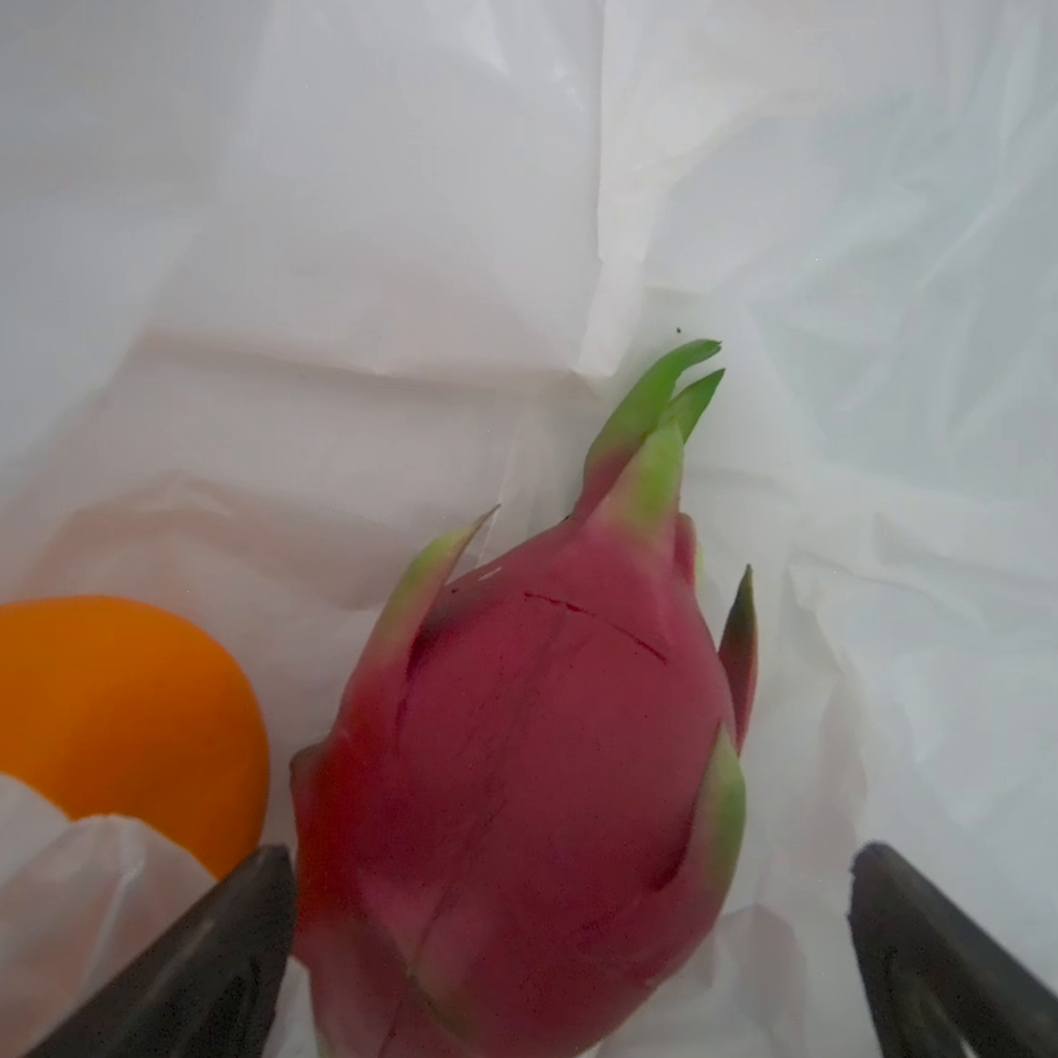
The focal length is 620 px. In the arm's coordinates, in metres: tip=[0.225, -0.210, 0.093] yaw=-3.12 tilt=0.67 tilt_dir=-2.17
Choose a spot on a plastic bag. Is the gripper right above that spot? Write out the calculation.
Plastic bag: at (43, 299)
Where the gripper would land: (437, 749)
Error right in the picture ~ -0.091 m
Error up in the picture ~ 0.103 m
Picture right, in the arm's axes = (cos(yaw), sin(yaw)) = (cos(-3.12), sin(-3.12)) = (-1.000, -0.022)
Picture up, in the arm's axes = (-sin(yaw), cos(yaw)) = (0.022, -1.000)
Move = error right * picture right + error up * picture up = -0.091 * (-1.000, -0.022) + 0.103 * (0.022, -1.000) = (0.093, -0.101) m
Target = tip + move = (0.225, -0.210) + (0.093, -0.101) = (0.318, -0.311) m
Length of the move = sqrt(0.093**2 + (-0.101)**2) = 0.137 m
Lined up (within 0.02 m)? 0.137 >= 0.02, so no
